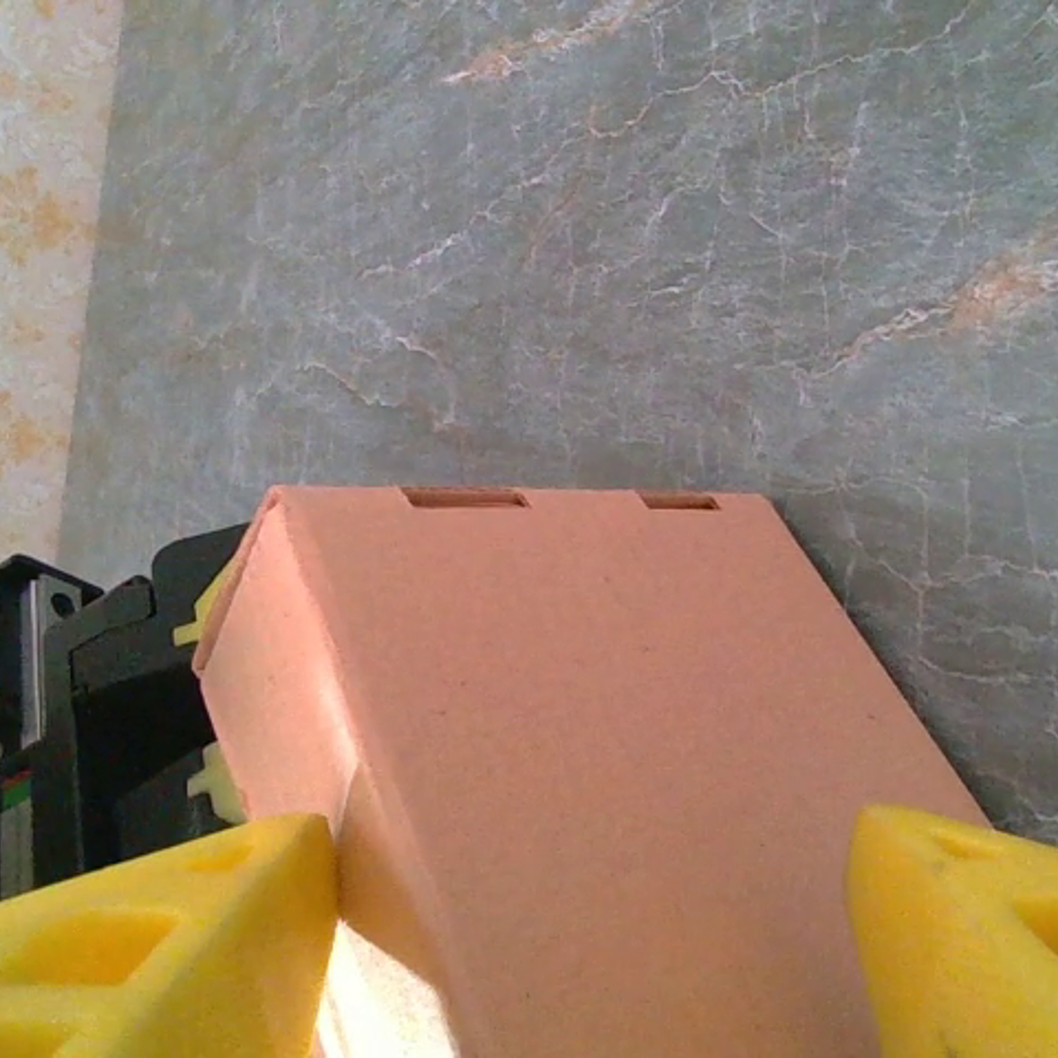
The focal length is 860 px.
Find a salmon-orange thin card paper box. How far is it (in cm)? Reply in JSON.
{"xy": [591, 726], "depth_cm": 10.5}
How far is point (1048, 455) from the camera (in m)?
0.137
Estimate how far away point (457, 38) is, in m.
0.254
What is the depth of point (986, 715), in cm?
14.4
